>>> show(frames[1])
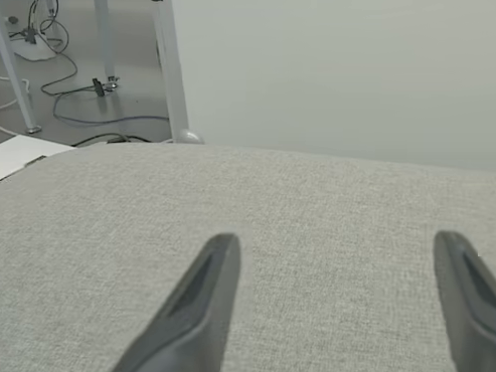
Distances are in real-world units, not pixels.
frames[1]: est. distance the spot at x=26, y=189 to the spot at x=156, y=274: 17.3 centimeters
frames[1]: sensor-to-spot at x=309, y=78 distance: 62.3 centimeters
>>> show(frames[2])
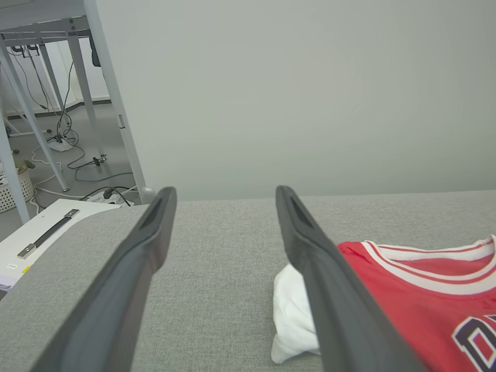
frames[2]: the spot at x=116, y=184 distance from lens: 118.7 centimeters
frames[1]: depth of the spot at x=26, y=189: 40.0 centimeters
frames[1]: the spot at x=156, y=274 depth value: 28.2 centimeters
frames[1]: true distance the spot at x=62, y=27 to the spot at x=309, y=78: 190.1 centimeters
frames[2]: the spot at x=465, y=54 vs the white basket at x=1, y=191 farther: the white basket at x=1, y=191
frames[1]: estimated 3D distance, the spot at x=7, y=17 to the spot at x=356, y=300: 248.6 centimeters
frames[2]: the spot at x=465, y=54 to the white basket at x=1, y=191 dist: 157.4 centimeters
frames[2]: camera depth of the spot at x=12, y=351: 21.5 centimeters
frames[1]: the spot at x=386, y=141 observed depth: 62.8 centimeters
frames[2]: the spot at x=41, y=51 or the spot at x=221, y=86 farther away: the spot at x=41, y=51
